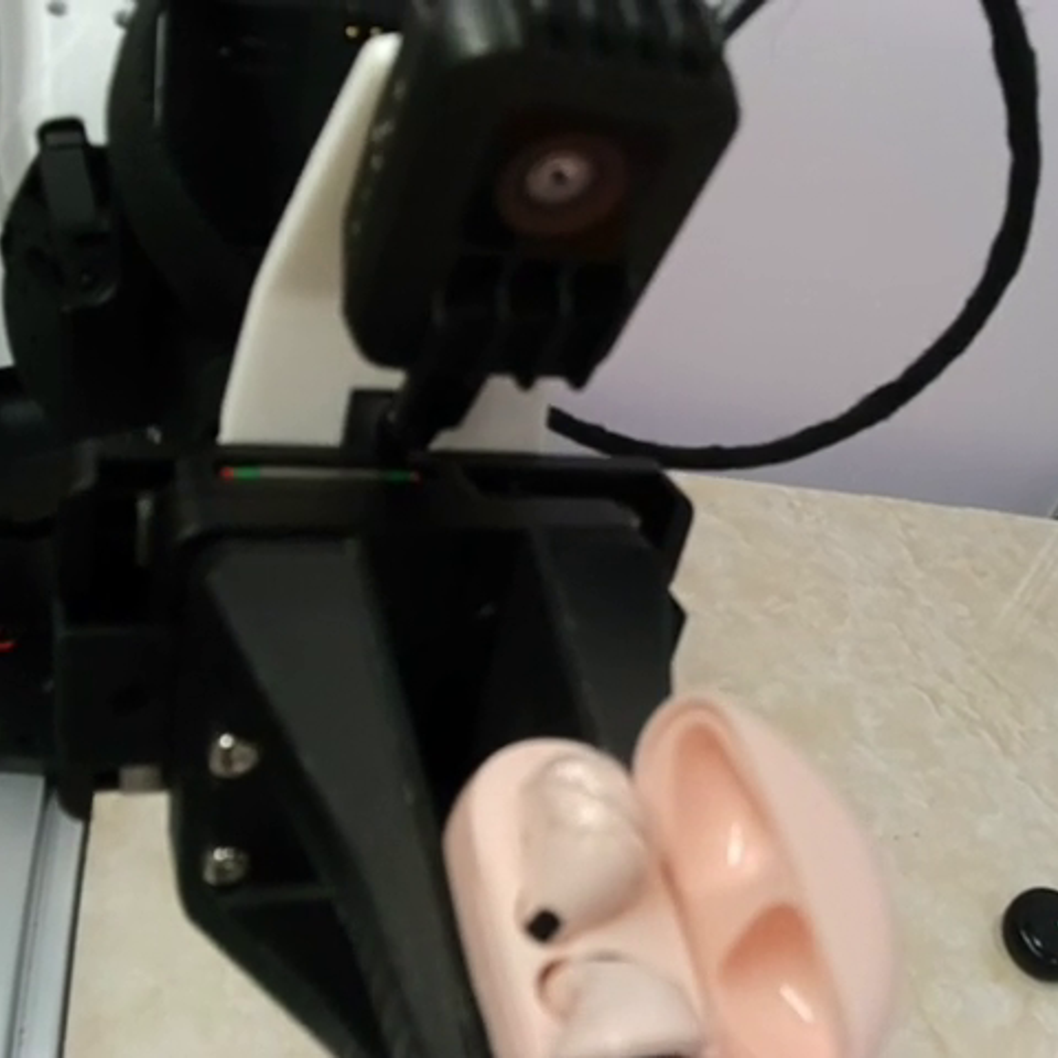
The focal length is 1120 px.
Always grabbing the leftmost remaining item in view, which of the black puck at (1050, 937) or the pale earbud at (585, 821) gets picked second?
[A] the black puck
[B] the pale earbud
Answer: A
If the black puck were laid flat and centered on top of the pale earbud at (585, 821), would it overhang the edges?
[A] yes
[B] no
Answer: A
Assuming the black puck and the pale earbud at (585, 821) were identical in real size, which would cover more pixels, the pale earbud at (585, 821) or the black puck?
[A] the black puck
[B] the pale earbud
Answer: B
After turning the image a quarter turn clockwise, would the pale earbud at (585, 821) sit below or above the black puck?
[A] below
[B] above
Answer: B
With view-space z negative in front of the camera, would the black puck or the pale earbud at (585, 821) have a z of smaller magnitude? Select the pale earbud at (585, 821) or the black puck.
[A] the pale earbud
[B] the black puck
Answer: A
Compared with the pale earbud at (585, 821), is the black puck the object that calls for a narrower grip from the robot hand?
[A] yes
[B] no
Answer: B
